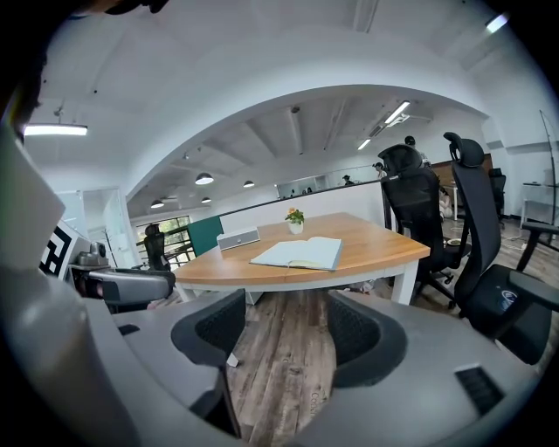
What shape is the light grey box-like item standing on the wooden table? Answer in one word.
Rectangular
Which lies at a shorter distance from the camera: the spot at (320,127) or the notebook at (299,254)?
notebook at (299,254)
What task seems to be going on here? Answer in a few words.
Unclear, perhaps approaching the table
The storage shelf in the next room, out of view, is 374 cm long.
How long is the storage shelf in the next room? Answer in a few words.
374 cm
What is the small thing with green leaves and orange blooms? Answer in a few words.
A potted plant
